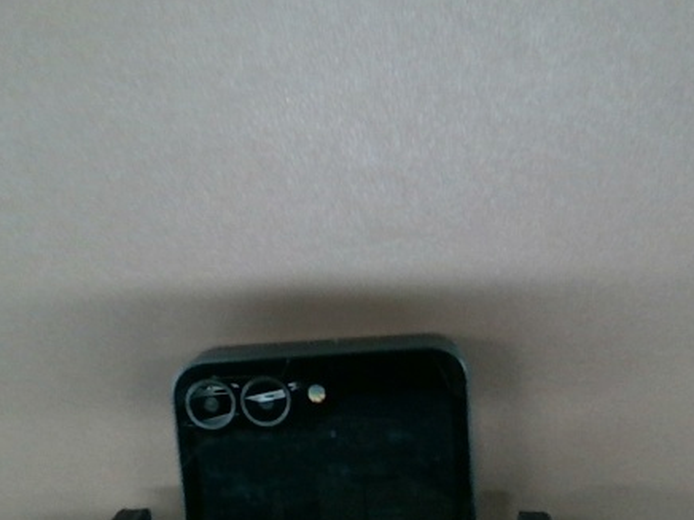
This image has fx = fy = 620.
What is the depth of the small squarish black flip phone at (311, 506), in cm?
14.4
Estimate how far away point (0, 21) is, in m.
0.148
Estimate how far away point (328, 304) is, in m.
0.156
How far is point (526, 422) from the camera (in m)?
0.159
